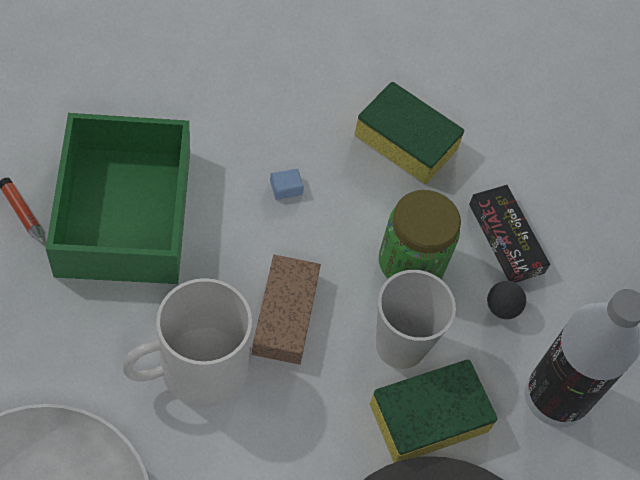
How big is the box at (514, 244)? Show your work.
Real size ≈ 10.7 cm
Endpoints: (485, 191), (532, 277)
Apparent size = √((532 - 485)² + (277 - 191)²) = 98 px
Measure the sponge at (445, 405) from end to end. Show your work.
Real size ≈ 10.7 cm
Endpoints: (380, 428), (485, 392)
Apparent size = √((485 - 380)² + (428 - 392)²) = 111 px
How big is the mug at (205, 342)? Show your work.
Real size ≈ 9.1 cm
Endpoints: (157, 322), (248, 361)
Apparent size = √((248 - 157)² + (361 - 322)²) = 99 px
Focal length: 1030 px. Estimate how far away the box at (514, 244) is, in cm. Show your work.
Depth = focal length · real size / apparent size = 1030 · 10.7 / 98 = 112.5 cm
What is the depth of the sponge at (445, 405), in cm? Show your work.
Depth = focal length · real size / apparent size = 1030 · 10.7 / 111 = 99.3 cm
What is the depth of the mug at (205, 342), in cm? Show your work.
Depth = focal length · real size / apparent size = 1030 · 9.1 / 99 = 94.7 cm
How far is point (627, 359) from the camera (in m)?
0.891
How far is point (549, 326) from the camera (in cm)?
107.4
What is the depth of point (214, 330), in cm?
103.2
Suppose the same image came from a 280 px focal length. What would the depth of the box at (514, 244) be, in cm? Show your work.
Depth = focal length · real size / apparent size = 280 · 10.7 / 98 = 30.6 cm
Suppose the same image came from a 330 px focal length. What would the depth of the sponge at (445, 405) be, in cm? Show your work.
Depth = focal length · real size / apparent size = 330 · 10.7 / 111 = 31.8 cm
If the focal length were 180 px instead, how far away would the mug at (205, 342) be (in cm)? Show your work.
Depth = focal length · real size / apparent size = 180 · 9.1 / 99 = 16.5 cm
